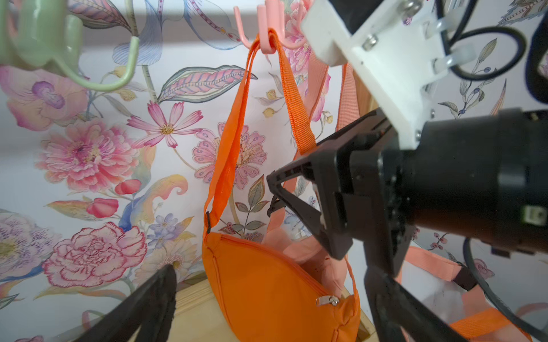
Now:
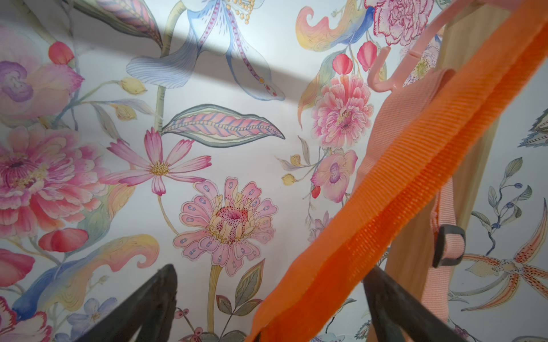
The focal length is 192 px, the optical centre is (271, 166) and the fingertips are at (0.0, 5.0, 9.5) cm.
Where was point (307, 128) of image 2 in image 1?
[276, 63]
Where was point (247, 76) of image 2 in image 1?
[208, 30]
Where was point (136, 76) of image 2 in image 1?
[122, 63]
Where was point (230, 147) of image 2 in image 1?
[213, 99]
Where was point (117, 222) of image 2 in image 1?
[154, 170]
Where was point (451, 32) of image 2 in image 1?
out of view
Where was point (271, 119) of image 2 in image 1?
[241, 64]
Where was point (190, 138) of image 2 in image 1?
[180, 100]
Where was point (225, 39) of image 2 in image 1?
[179, 1]
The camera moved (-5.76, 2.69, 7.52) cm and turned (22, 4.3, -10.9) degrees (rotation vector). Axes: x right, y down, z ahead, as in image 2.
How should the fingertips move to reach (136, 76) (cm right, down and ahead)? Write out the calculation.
Same point in image 1: (122, 63)
Lens distortion: small
Corrected for the turn = (122, 63) rotated by (-22, -4.3, 10.9) degrees = (135, 118)
Parallax in y = 118 − 76 = 42 px
Pixels from centre = 118 − 166 = -48 px
Depth = (focal length × move down − pixels from centre × move ahead) / parallax = (192 × 2.69 − (-48) × 7.52) / 42 = (516.48 − (-360.96)) / 42 = 877.44 / 42 = 20.9 cm
Right of the camera ≈ -14.7 cm
Down from the camera ≈ -9.2 cm
From the fingertips = (right, down, depth) − fingertips = (-14.7, -9.2, 20.9) − (0.0, 5.0, 9.5) = (-14.7, -14.2, 11.4) cm
Would the fingertips close on that exact spot? no
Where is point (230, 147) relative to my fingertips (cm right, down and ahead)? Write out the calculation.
Same point in image 1: (213, 99)
Lens distortion: small, but non-square pixels can throw off triangulation
Estimated depth ≈ 26.5 cm
Right of the camera = (x − centre x) × depth / focal length = (230 − 271) × 26.5 / 192 = -5.7 cm
Down from the camera = (y − centre y) × depth / focal length = (147 − 166) × 26.5 / 192 = -2.6 cm
From the fingertips = (right, down, depth) − fingertips = (-5.7, -2.6, 26.5) − (0.0, 5.0, 9.5) = (-5.7, -7.6, 17.0) cm
Would the fingertips close on that exact spot? no
